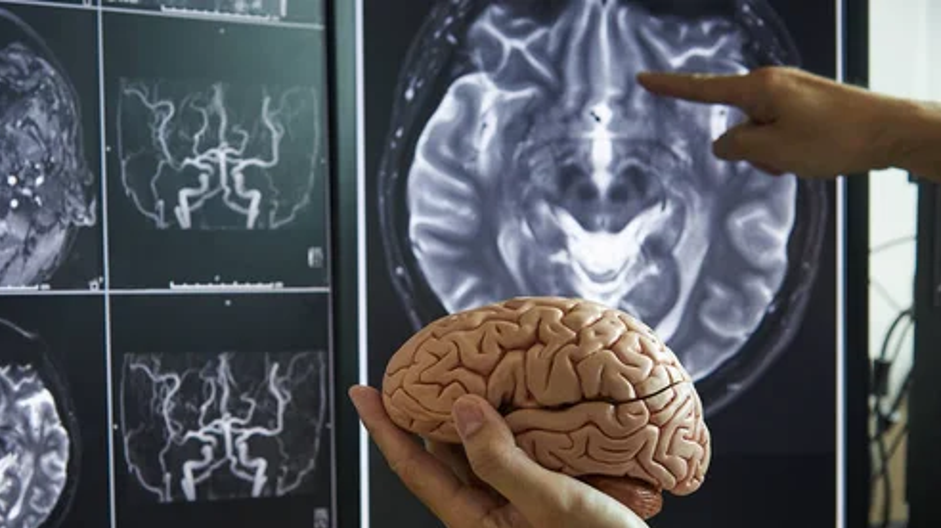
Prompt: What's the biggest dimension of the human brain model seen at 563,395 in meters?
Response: 0.17 m.

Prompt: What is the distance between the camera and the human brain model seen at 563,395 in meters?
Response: 1.25 m.

